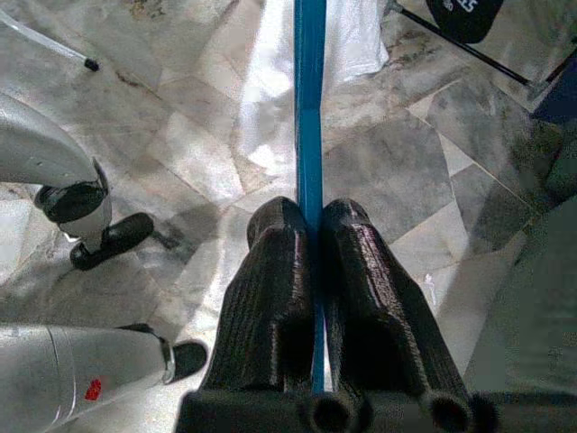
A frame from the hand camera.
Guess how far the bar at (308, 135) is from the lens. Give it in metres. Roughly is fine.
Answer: 0.10m
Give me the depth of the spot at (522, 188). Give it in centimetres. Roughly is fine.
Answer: 96cm
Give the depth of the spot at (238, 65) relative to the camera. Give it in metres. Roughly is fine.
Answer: 0.99m
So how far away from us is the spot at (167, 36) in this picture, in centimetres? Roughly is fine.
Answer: 100cm
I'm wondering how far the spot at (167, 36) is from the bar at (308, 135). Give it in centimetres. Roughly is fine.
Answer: 107cm
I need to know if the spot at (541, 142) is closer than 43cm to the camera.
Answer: no
